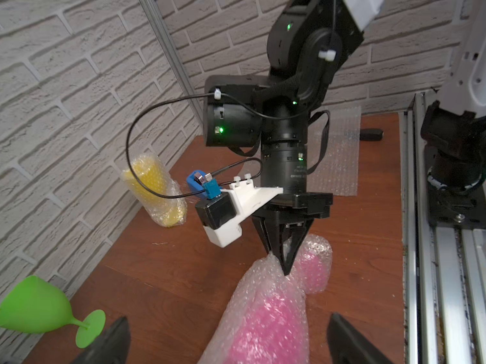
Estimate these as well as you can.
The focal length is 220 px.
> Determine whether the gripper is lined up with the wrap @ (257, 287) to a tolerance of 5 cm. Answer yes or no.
no
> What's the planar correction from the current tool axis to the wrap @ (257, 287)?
right by 0.030 m, down by 0.111 m
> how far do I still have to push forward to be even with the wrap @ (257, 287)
0.117 m
